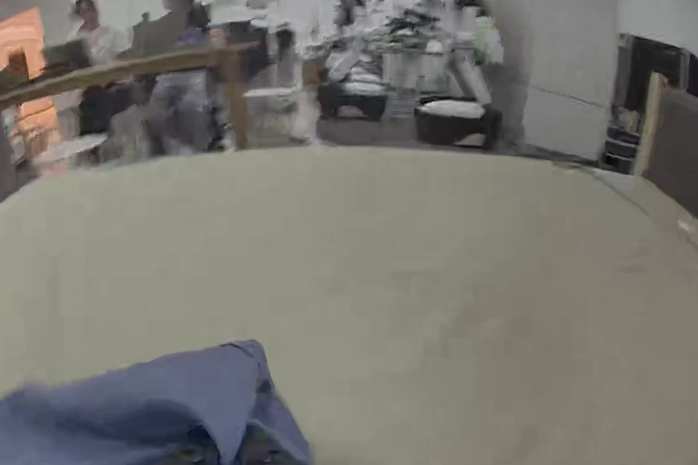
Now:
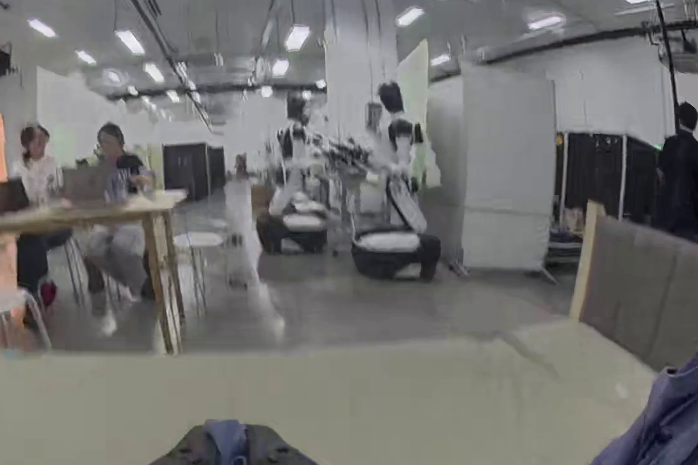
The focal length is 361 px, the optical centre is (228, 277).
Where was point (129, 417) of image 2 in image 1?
[263, 186]
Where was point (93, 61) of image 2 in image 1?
out of view
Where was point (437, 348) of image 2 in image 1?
[530, 165]
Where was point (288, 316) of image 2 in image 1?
hidden
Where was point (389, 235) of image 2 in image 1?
[453, 103]
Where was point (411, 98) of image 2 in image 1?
out of view
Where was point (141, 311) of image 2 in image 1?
hidden
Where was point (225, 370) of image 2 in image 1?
[344, 159]
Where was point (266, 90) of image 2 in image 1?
out of view
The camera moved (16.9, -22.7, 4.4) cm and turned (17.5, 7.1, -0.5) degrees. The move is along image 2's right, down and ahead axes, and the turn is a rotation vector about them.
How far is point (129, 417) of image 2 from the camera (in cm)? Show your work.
Same point in image 1: (263, 186)
Lens distortion: too large to triangulate
Depth ≈ 63.2 cm
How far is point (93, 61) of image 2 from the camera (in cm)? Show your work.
Same point in image 1: out of view, so can't triangulate
Depth ≈ 694.7 cm
